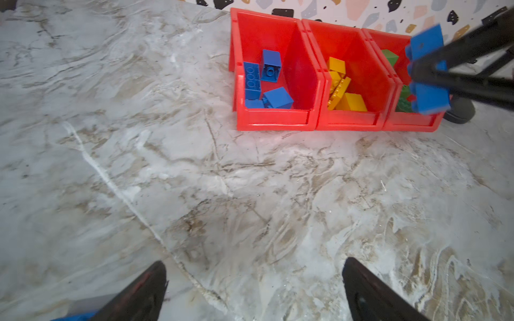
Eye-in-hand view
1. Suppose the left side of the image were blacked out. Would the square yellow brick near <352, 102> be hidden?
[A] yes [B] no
[B] no
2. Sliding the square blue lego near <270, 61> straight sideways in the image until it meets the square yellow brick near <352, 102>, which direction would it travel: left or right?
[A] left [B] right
[B] right
